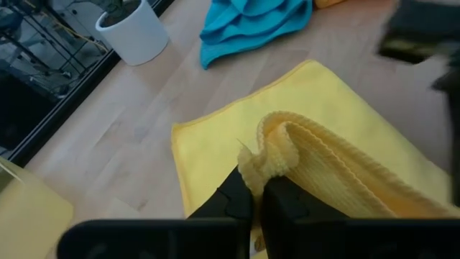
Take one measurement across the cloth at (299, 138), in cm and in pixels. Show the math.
Actual size ≈ 22.3 cm
Edges: (172, 138), (404, 138)
Size in the image = 404 - 172 = 232 px
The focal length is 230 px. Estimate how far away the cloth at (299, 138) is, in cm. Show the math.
Distance from the camera = focal length * actual size / size in the image = 230 * 22.3 / 232 = 22.1 cm
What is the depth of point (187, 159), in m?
0.239
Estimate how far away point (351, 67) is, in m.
0.254
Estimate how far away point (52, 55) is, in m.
2.770
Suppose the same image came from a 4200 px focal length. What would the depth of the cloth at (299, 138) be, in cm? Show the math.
Distance from the camera = focal length * actual size / size in the image = 4200 * 22.3 / 232 = 403.7 cm
